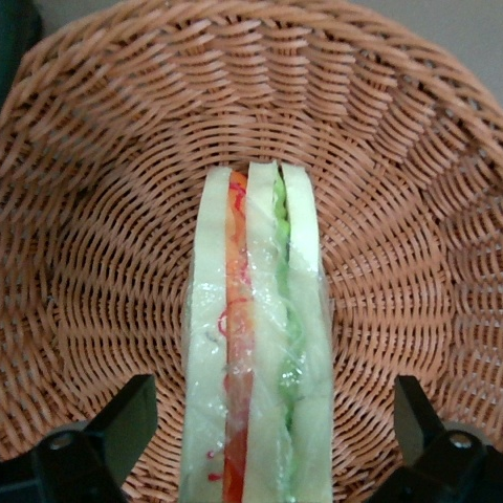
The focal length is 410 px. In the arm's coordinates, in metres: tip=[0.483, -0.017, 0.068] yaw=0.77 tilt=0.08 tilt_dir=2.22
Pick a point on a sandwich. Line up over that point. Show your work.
Sandwich: at (259, 346)
Going straight down, the gripper lands at: (278, 387)
Error right in the picture ≈ -0.005 m
Error up in the picture ≈ 0.025 m
Picture right, in the arm's axes = (cos(yaw), sin(yaw)) = (cos(0.77), sin(0.77)) = (0.718, 0.696)
Picture up, in the arm's axes = (-sin(yaw), cos(yaw)) = (-0.696, 0.718)
Move = error right × picture right + error up × picture up = -0.005 × (0.718, 0.696) + 0.025 × (-0.696, 0.718) = (-0.021, 0.014) m
Goal = tip + move = (0.483, -0.017) + (-0.021, 0.014) = (0.462, -0.003) m
Distance to move = √((-0.021)² + 0.014²) = 0.025 m
Lined up to begin with (within 0.02 m)? 0.025 ≥ 0.02, so no
